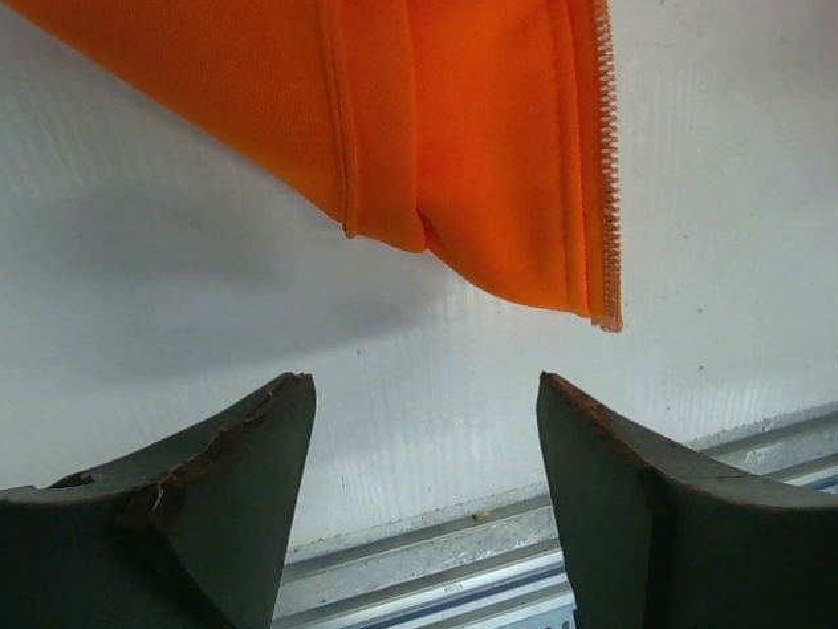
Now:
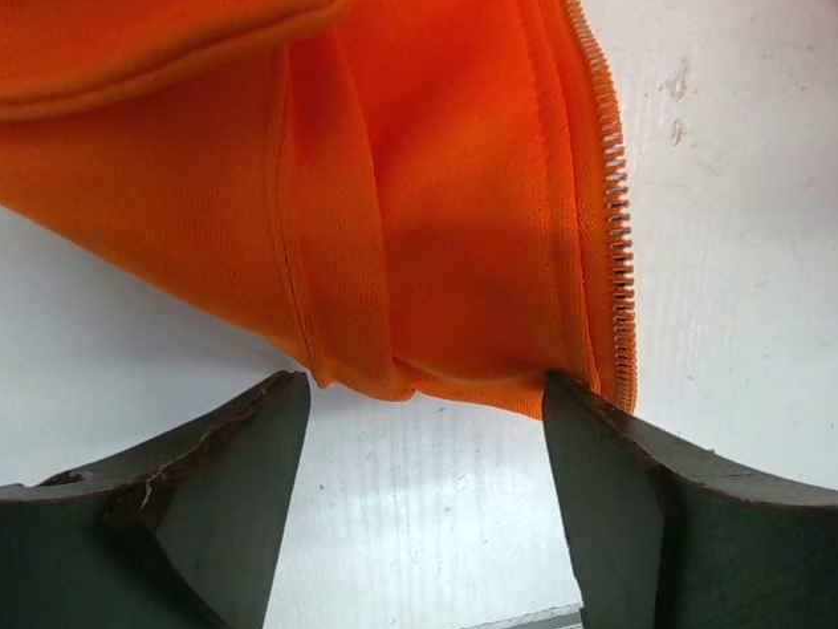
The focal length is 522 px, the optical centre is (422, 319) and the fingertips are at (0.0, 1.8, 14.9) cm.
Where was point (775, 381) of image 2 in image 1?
[760, 240]
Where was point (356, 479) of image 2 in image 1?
[390, 344]
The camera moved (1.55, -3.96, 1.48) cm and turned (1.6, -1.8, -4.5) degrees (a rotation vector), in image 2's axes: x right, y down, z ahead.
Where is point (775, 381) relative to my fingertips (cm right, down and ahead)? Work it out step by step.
In image 1: (760, 240)
Lens distortion: small
Corrected for the turn = (760, 240) rotated by (-1.6, 1.8, 4.5) degrees = (787, 281)
Disparity in y = 281 - 381 = -100 px
Pixels from centre = 281 - 319 = -38 px
Depth = (focal length × move down - pixels from centre × move ahead) / disparity = (522 × (-3.96) - (-38) × 1.48) / (-100) = (-2067.12 - (-56.24)) / (-100) = -2010.88 / (-100) = 20.1 cm
Right of the camera ≈ 13.8 cm
Down from the camera ≈ 2.4 cm
Offset = (right, down, depth) - fingertips = (13.8, 2.4, 20.1) - (0.0, 1.8, 14.9) = (13.8, 0.6, 5.2) cm
Between the fingers? no
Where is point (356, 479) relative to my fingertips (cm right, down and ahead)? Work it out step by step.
In image 1: (390, 344)
Lens distortion: small
Corrected for the turn = (390, 344) rotated by (-1.6, 1.8, 4.5) degrees = (404, 357)
Disparity in y = 357 - 479 = -122 px
Pixels from centre = 357 - 319 = 38 px
Depth = (focal length × move down - pixels from centre × move ahead) / disparity = (522 × (-3.96) - 38 × 1.48) / (-122) = (-2067.12 - 56.24) / (-122) = -2123.36 / (-122) = 17.4 cm
Right of the camera = (x - centre x) × depth / focal length = (356 - 422) × 17.4 / 522 = -2.2 cm
Down from the camera = (y - centre y) × depth / focal length = (479 - 319) × 17.4 / 522 = 5.3 cm
Offset = (right, down, depth) - fingertips = (-2.2, 5.3, 17.4) - (0.0, 1.8, 14.9) = (-2.2, 3.5, 2.5) cm
Between the fingers? no
